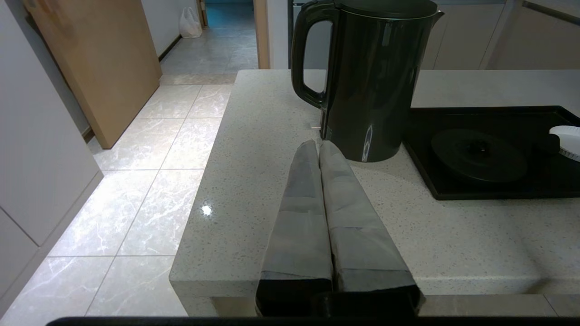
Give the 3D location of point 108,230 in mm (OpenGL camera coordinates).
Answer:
(-909, -318, -1466)

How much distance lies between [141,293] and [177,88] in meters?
2.093

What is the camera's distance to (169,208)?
1575 millimetres

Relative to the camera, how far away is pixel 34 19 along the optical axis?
1.459 meters

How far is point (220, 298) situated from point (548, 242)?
16.06 inches

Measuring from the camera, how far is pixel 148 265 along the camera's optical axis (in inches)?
51.70

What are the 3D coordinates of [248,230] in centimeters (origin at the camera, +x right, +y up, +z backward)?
(-5.4, -8.1, -37.8)

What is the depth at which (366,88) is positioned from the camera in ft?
1.334

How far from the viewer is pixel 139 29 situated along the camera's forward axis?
8.108ft

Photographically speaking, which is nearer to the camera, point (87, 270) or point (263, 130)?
point (263, 130)

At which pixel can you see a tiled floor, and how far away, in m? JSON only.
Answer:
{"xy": [150, 150], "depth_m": 2.002}

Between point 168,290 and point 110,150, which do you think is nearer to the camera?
point 168,290

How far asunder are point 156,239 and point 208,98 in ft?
5.059

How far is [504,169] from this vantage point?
437 millimetres

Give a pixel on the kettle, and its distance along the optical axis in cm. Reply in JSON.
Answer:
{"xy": [371, 82], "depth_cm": 39.9}

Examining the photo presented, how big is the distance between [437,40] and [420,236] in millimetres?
1790

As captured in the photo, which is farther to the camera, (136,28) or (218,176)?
(136,28)

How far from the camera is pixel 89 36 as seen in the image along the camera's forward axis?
1779mm

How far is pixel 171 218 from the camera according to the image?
4.980ft
